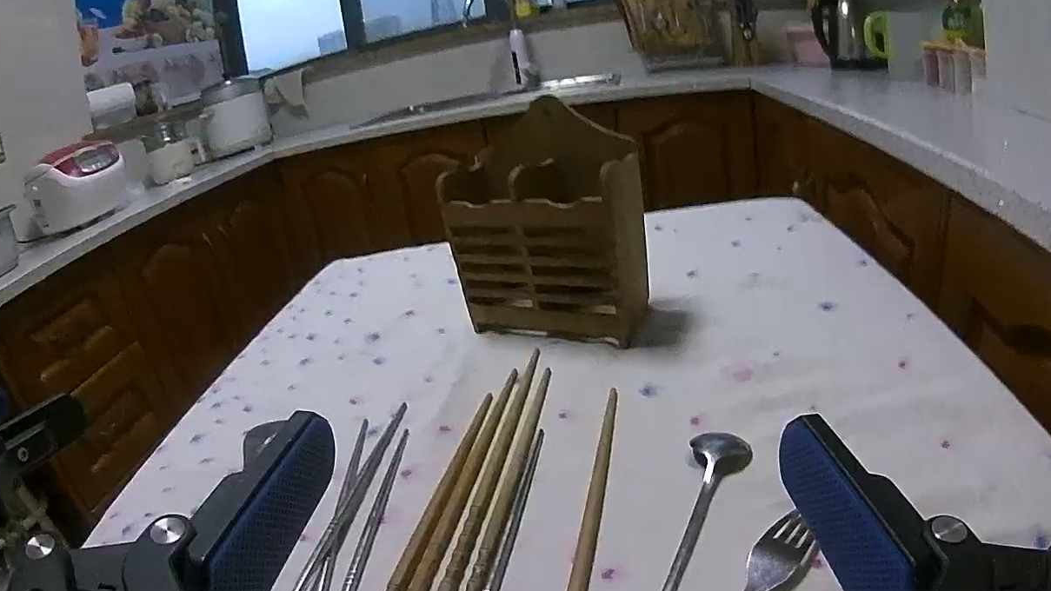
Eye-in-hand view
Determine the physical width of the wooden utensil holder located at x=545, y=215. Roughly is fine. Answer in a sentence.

It measures about 0.15m.

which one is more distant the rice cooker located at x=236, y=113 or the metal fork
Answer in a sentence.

The rice cooker, it's more distant.

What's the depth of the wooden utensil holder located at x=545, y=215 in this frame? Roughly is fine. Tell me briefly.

Approximately 0.38m.

